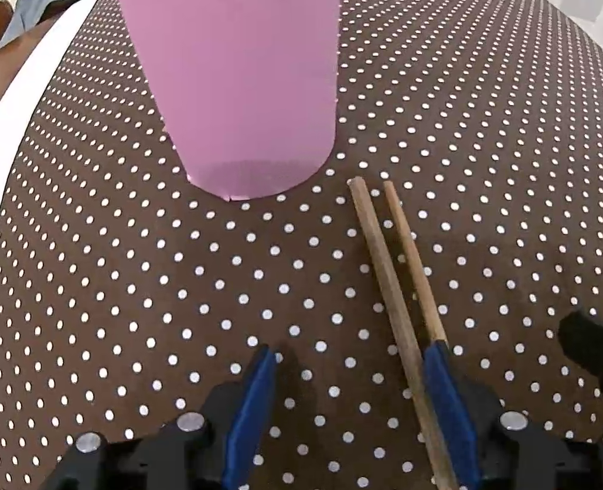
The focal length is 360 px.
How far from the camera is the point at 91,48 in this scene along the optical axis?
0.832 feet

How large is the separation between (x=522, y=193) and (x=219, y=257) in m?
0.146

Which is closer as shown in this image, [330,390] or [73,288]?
[330,390]

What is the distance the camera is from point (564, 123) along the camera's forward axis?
183mm

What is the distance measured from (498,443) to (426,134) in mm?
151

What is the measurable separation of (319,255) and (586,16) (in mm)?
3420

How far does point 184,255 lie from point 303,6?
0.338 feet

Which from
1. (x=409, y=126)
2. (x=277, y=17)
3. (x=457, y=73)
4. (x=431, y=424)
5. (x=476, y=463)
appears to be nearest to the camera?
(x=476, y=463)

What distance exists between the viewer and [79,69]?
0.236 m

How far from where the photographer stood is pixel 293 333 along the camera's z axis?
126 millimetres

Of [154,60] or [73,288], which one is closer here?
[154,60]

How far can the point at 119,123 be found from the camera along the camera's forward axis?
18.9 centimetres

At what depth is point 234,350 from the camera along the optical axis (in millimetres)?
124

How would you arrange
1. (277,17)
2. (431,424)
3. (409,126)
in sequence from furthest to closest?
(409,126) → (431,424) → (277,17)

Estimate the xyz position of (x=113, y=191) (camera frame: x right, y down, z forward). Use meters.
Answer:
(-0.095, -0.027, 0.163)

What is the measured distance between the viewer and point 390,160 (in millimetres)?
164

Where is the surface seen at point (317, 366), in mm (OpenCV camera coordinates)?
(5, 42, 120)

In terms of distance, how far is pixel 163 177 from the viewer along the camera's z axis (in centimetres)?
16.5

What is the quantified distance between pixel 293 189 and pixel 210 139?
4.8 cm

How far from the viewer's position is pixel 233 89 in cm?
10.3

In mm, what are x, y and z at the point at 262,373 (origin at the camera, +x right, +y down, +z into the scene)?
(-12, 38, 103)

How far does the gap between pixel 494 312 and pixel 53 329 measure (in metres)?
0.188

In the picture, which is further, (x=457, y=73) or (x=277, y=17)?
(x=457, y=73)
